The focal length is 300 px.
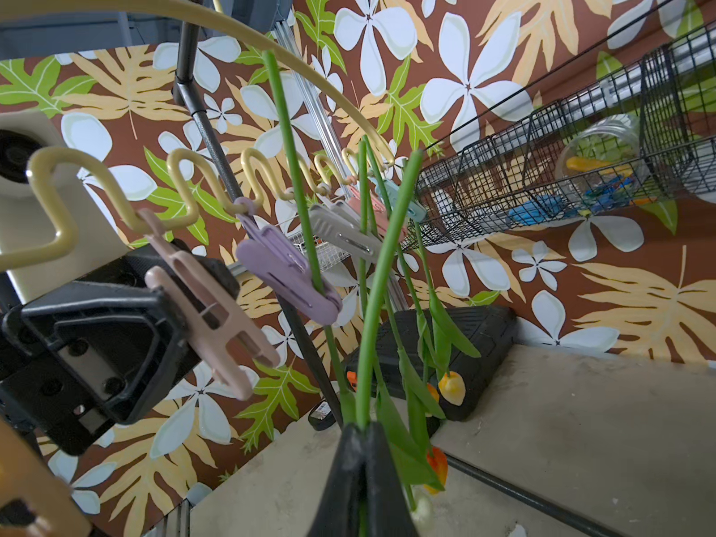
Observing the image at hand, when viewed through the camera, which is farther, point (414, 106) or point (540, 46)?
point (414, 106)

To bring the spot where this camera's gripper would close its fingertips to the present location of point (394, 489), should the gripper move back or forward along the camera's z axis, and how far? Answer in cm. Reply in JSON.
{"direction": "back", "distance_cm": 2.7}

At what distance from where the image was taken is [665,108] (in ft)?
1.143

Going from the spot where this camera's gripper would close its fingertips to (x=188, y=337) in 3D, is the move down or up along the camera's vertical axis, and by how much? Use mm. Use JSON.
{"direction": "up", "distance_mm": 26}

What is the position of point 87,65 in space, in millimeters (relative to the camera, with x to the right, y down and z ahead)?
(-583, -410, 653)

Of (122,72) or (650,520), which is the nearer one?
(650,520)

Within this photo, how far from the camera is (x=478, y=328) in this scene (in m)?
0.631

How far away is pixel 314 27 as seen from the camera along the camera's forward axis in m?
0.771

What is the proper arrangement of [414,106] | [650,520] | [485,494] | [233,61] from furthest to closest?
[233,61] > [414,106] > [485,494] > [650,520]

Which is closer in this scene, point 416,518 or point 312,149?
point 416,518

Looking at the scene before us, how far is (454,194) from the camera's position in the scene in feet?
2.085

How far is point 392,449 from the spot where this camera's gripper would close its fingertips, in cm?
11.9

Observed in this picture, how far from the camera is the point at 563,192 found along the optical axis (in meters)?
0.358

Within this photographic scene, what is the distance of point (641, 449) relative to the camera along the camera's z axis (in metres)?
0.366

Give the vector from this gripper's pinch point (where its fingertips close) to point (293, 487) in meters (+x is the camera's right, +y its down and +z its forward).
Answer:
(-0.124, 0.343, 0.486)

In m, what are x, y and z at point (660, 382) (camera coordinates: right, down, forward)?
(0.437, 0.154, 0.430)

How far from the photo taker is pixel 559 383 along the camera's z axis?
0.510 m

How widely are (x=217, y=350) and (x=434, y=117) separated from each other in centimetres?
62.6

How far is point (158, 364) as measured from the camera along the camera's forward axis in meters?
0.125

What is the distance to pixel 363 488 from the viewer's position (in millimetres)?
75

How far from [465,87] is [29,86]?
0.852 metres

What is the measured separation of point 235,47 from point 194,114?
608 millimetres

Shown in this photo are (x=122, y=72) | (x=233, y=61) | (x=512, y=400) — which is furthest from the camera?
(x=233, y=61)

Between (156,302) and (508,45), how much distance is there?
1.868 ft

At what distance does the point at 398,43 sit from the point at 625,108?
1.355 ft

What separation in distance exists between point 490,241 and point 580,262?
6.63 inches

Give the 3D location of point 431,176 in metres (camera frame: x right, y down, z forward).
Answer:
(0.161, -0.187, 0.654)
